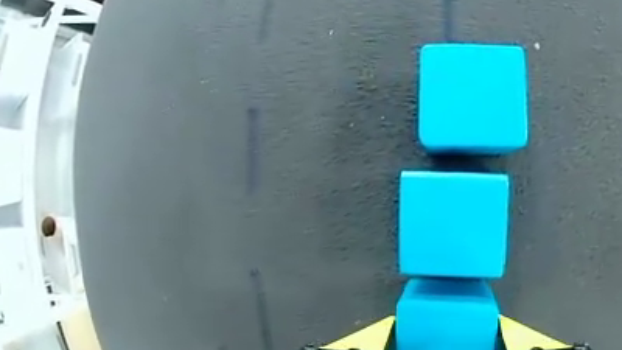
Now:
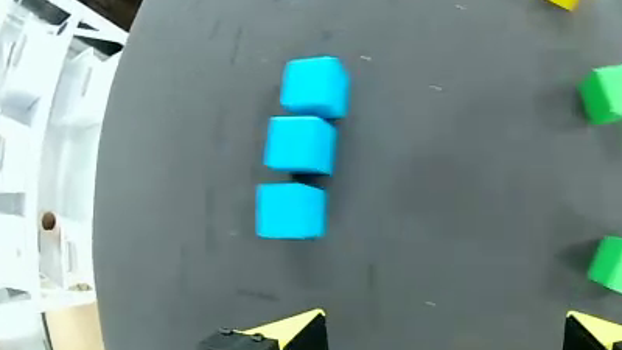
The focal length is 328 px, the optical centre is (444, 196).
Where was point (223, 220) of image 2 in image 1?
[284, 314]
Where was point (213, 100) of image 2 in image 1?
[234, 104]
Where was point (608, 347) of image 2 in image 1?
on the gripper
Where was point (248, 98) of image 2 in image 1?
[303, 102]
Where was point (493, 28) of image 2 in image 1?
out of view
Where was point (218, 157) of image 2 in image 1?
[258, 210]
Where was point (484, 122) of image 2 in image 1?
out of view
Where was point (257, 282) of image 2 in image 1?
out of view
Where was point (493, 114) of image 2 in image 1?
out of view
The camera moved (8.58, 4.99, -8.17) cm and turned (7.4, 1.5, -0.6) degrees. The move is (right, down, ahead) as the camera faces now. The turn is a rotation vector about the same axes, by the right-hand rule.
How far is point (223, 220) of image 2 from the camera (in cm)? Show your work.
Same point in image 1: (284, 314)
Lens distortion: too large to triangulate
Depth by eye ≈ 19.8 cm
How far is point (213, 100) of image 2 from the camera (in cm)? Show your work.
Same point in image 1: (234, 104)
Lens distortion: too large to triangulate
Depth by eye ≈ 20.6 cm
